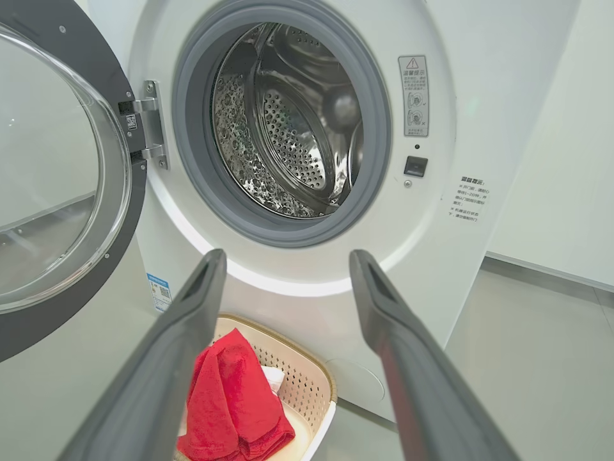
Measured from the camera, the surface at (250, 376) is 42.5 centimeters away.
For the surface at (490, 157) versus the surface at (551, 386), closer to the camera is the surface at (490, 157).
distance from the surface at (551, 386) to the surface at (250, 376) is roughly 58.1 centimeters
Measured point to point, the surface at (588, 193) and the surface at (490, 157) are 65.9 centimeters apart.
